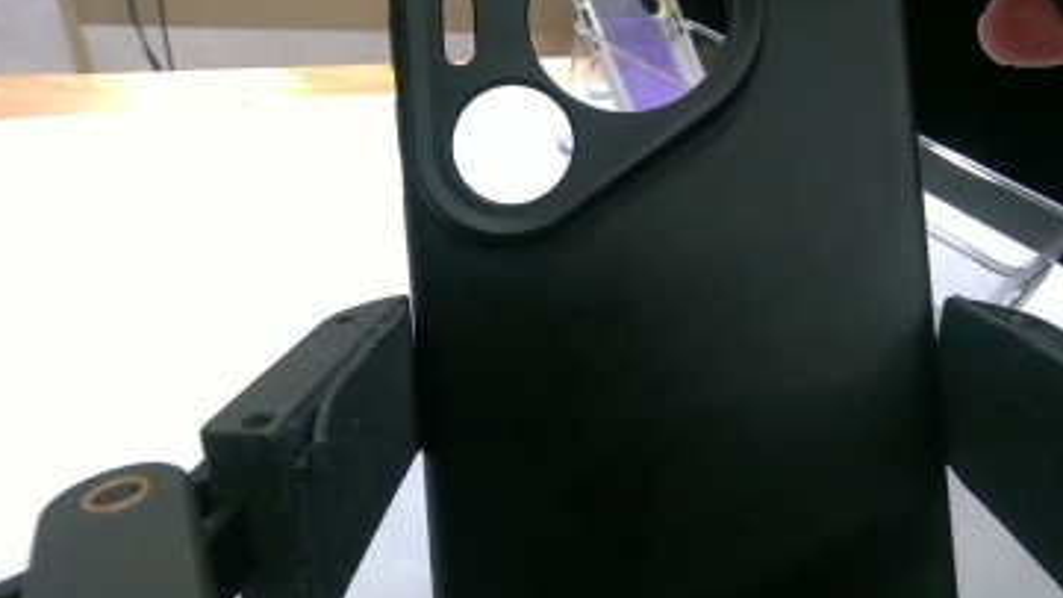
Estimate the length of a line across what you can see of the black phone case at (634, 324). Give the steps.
True size ≈ 7.6 cm
Edge pixels: (417, 340), (928, 304)
Apparent size = √((928 − 417)² + (340 − 304)²) = 512 px
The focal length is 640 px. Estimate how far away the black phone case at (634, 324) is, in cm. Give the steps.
Depth = focal length × true size ÷ apparent size = 640 × 7.6 ÷ 512 = 9.5 cm
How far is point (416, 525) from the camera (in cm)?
18.3
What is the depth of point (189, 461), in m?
0.183
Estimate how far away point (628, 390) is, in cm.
9.2
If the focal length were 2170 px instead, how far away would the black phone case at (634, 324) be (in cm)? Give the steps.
Depth = focal length × true size ÷ apparent size = 2170 × 7.6 ÷ 512 = 32.2 cm
